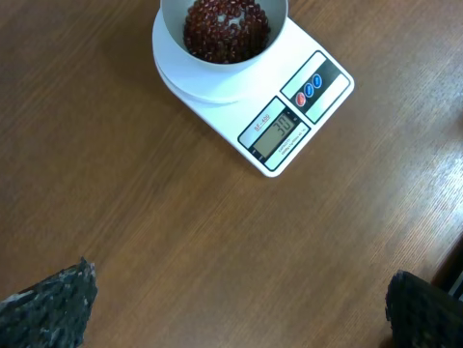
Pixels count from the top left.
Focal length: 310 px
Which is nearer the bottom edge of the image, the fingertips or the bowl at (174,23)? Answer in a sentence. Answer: The fingertips are nearer the bottom of the image than the bowl at (174,23).
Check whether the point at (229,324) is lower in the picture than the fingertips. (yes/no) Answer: Yes.
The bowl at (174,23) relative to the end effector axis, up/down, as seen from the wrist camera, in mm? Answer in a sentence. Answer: It's 70 mm up.
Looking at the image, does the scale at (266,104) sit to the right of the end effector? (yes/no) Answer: Yes.
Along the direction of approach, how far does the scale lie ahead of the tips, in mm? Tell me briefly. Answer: Roughly 279 mm.
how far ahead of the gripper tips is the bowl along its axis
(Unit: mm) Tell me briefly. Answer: 281 mm from the fingertips.
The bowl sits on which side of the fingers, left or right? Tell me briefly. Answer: Left.
